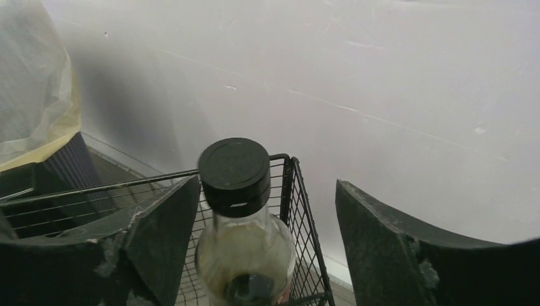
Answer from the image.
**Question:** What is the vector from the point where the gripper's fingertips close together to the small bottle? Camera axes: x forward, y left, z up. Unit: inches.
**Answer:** 0.2, 0.4, -1.6

